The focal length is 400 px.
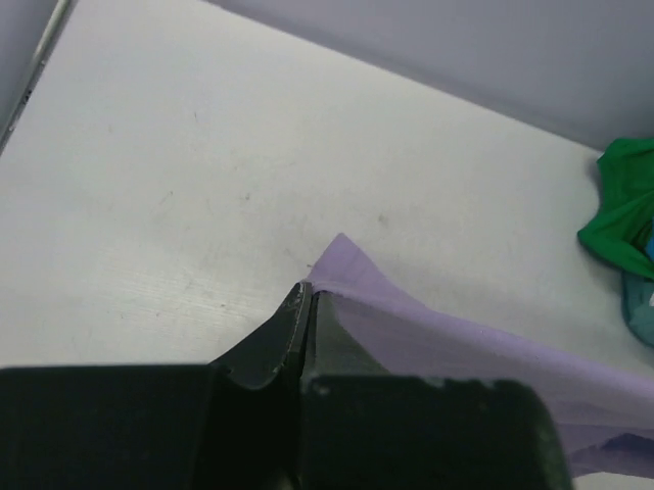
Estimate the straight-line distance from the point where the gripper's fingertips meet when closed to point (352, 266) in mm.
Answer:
393

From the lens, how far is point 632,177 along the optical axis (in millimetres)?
652

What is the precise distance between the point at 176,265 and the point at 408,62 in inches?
18.69

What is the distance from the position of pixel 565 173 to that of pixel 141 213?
685mm

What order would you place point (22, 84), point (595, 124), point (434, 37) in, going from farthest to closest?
1. point (595, 124)
2. point (434, 37)
3. point (22, 84)

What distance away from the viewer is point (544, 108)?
69.3cm

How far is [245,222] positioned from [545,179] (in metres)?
0.511

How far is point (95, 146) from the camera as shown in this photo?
0.496m

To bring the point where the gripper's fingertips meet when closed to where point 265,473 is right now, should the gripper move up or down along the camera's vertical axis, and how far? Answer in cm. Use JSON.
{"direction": "down", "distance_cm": 1.7}

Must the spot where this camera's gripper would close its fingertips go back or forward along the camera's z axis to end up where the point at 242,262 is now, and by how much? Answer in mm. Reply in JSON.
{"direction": "forward", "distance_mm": 360}

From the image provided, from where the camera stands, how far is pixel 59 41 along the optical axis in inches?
20.43

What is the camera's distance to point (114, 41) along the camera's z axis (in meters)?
0.538

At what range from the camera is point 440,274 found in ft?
1.909

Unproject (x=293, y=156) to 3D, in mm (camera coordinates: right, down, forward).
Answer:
(-44, -131, 565)

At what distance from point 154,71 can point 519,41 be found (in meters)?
0.516

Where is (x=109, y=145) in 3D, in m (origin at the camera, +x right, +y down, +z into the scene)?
(-0.270, -0.131, 0.501)

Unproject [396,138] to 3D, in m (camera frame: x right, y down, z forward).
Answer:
(0.111, -0.172, 0.620)

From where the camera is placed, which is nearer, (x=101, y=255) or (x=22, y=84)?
(x=101, y=255)

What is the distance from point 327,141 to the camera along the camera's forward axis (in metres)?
0.586

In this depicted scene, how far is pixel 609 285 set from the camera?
661 mm

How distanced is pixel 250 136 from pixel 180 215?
0.488ft

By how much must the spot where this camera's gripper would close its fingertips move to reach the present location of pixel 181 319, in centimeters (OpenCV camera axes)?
(-16.4, 6.5, 32.4)

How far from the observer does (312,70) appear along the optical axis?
24.00 inches

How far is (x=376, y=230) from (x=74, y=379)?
1.799ft

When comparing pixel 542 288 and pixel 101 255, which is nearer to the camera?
pixel 101 255

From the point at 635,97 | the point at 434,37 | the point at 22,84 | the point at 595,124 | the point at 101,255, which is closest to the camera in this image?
the point at 101,255

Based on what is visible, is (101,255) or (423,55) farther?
(423,55)
